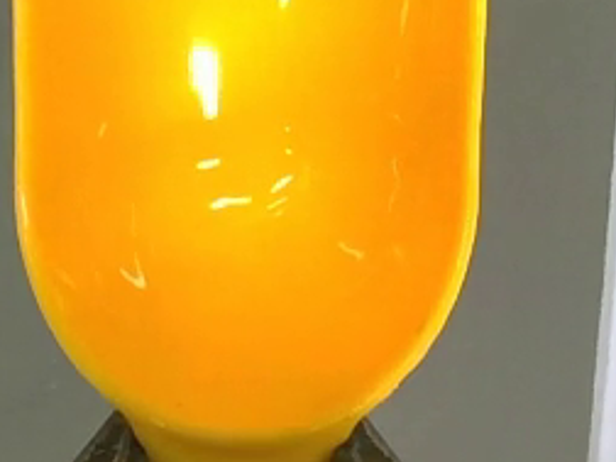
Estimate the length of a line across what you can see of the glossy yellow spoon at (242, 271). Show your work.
Real size ≈ 5.1 cm
Opposite edges: (30, 271), (463, 271)
Apparent size = 463 - 30 = 433 px
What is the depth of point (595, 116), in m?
0.60
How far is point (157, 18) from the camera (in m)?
0.10
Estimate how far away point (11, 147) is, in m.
0.39
